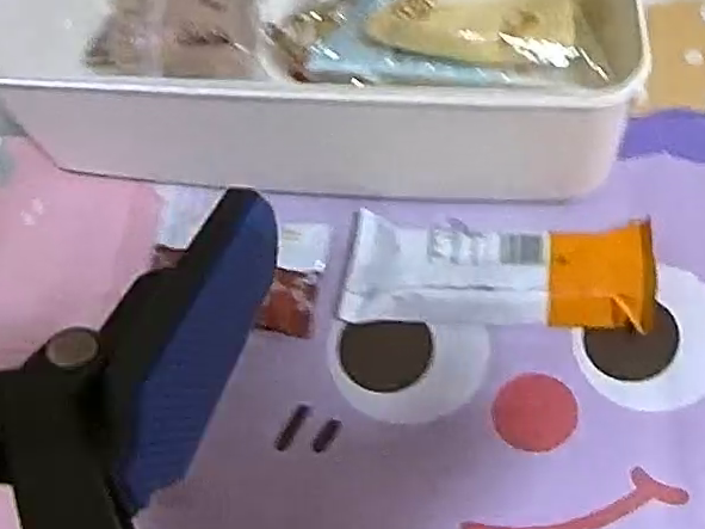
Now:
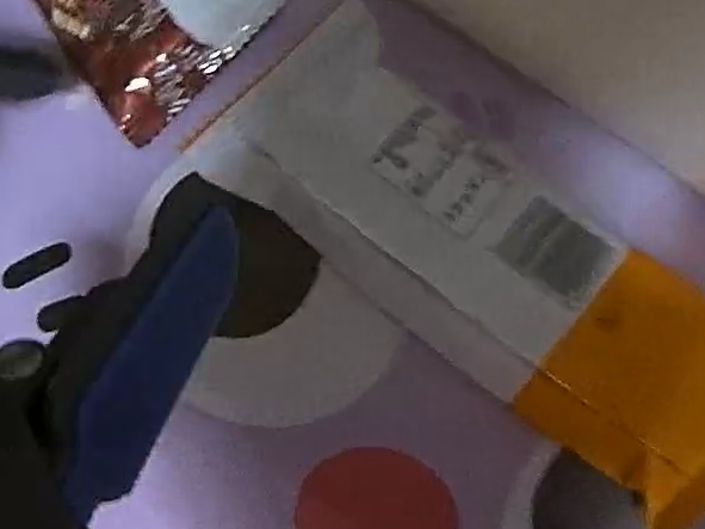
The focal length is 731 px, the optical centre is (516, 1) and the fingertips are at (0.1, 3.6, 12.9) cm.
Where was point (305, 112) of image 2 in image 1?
[382, 264]
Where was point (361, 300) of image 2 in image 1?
[458, 325]
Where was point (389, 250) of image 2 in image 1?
[460, 288]
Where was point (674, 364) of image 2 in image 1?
[601, 263]
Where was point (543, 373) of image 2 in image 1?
[551, 298]
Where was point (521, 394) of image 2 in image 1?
[550, 314]
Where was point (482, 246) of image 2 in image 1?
[494, 263]
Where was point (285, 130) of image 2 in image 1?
[381, 275]
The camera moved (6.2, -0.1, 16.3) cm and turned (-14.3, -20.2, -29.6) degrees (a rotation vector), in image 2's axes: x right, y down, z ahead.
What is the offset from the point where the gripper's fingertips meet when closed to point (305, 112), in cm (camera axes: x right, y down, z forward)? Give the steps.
In image 1: (382, 264)
Lens distortion: significant, but it mostly cancels in the depth
With the camera's turn undone = (382, 264) rotated by (14.3, 20.2, 29.6) degrees = (572, 44)
Disparity in x = 572 − 305 = 267 px
Pixels from centre = 572 − 516 = 56 px
Depth = (focal length × move right − pixels from centre × move ahead) ÷ disparity = (731 × 6.2 − 56 × 16.3) ÷ 267 = (4532.2 − 912.8) ÷ 267 = 3619.4 ÷ 267 = 13.6 cm
Right of the camera ≈ -4.1 cm
Down from the camera ≈ 2.1 cm
From the fingertips = (right, down, depth) − fingertips = (-4.1, 2.1, 13.6) − (0.1, 3.6, 12.9) = (-4.2, -1.5, 0.7) cm
Is that point where the fingertips would close? maybe
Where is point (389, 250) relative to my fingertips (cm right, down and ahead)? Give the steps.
In image 1: (460, 288)
Lens distortion: significant, but it mostly cancels in the depth
With the camera's turn undone = (460, 288) rotated by (14.3, 20.2, 29.6) degrees = (623, 103)
Disparity in x = 623 − 389 = 234 px
Pixels from centre = 623 − 516 = 107 px
Depth = (focal length × move right − pixels from centre × move ahead) ÷ disparity = (731 × 6.2 − 107 × 16.3) ÷ 234 = (4532.2 − 1744.1) ÷ 234 = 2788.1 ÷ 234 = 11.9 cm
Right of the camera ≈ -2.2 cm
Down from the camera ≈ 4.3 cm
From the fingertips = (right, down, depth) − fingertips = (-2.2, 4.3, 11.9) − (0.1, 3.6, 12.9) = (-2.3, 0.7, -1.0) cm
Is that point where the fingertips would close? maybe
